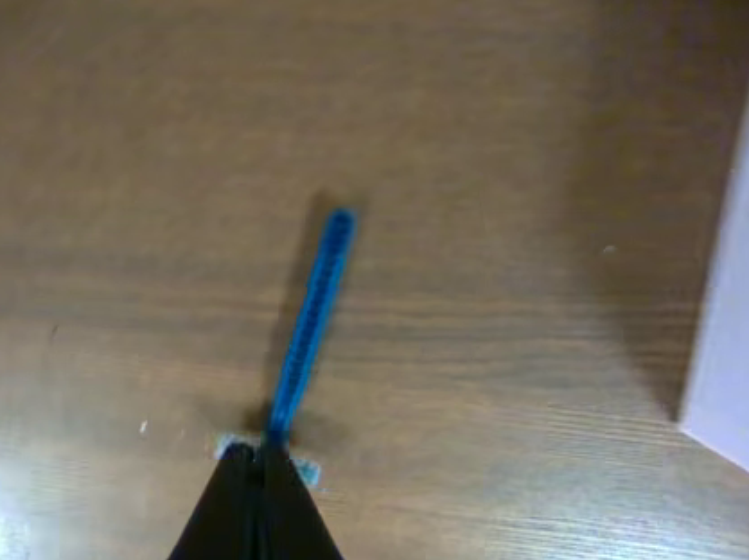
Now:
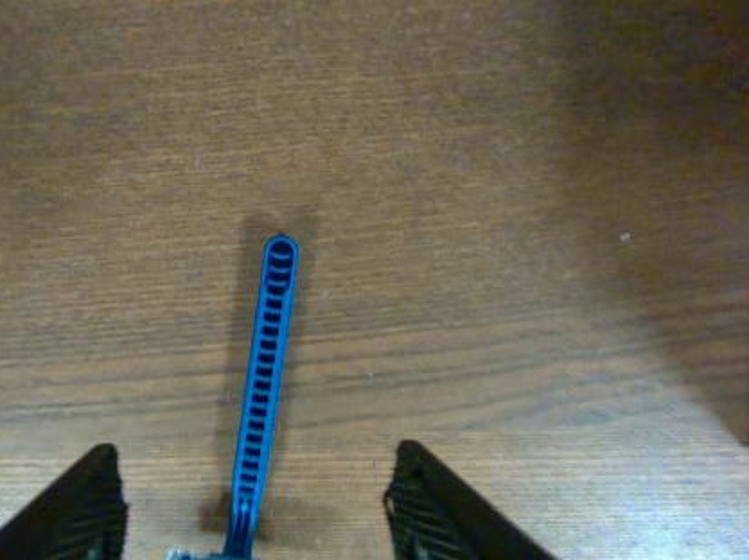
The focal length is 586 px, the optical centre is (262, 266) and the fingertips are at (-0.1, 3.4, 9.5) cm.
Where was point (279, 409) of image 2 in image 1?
[320, 342]
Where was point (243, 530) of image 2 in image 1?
[278, 430]
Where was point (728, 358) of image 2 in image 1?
[670, 352]
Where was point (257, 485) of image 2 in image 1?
[294, 398]
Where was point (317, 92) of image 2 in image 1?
[387, 101]
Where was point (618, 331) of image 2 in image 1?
[591, 320]
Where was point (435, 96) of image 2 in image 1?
[481, 117]
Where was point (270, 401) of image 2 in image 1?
[314, 336]
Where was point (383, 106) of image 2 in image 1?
[438, 120]
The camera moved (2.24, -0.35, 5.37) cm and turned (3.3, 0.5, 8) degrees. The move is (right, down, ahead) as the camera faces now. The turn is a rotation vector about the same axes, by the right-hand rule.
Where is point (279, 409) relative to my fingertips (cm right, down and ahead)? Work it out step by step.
In image 1: (320, 342)
Lens distortion: small
With the camera's turn undone = (320, 342) rotated by (-3.3, -0.5, -8) degrees = (328, 368)
Shift in x = 328 - 279 = 49 px
Pixels from centre = 328 - 262 = 66 px
Depth = (focal length * move right - pixels from centre * move ahead) / shift = (586 * 2.24 - 66 * 5.37) / 49 = (1312.64 - 354.42) / 49 = 958.22 / 49 = 19.6 cm
Right of the camera = (x - centre x) * depth / focal length = (279 - 262) * 19.6 / 586 = 0.6 cm
Down from the camera = (y - centre y) * depth / focal length = (409 - 266) * 19.6 / 586 = 4.8 cm
Offset = (right, down, depth) - fingertips = (0.6, 4.8, 19.6) - (-0.1, 3.4, 9.5) = (0.7, 1.4, 10.1) cm
Is that point where the fingertips would close? no
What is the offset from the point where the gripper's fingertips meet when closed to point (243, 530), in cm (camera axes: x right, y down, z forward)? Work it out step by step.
In image 1: (278, 430)
Lens distortion: small
With the camera's turn undone = (278, 430) rotated by (-3.3, -0.5, -8) degrees = (299, 463)
Shift in y = 463 - 530 = -67 px
Pixels from centre = 463 - 266 = 197 px
Depth = (focal length * move down - pixels from centre * move ahead) / shift = (586 * (-0.35) - 197 * 5.37) / (-67) = (-205.1 - 1057.89) / (-67) = -1262.99 / (-67) = 18.9 cm
Right of the camera = (x - centre x) * depth / focal length = (243 - 262) * 18.9 / 586 = -0.6 cm
Down from the camera = (y - centre y) * depth / focal length = (530 - 266) * 18.9 / 586 = 8.5 cm
Offset = (right, down, depth) - fingertips = (-0.6, 8.5, 18.9) - (-0.1, 3.4, 9.5) = (-0.5, 5.1, 9.4) cm
Is that point where the fingertips would close? no
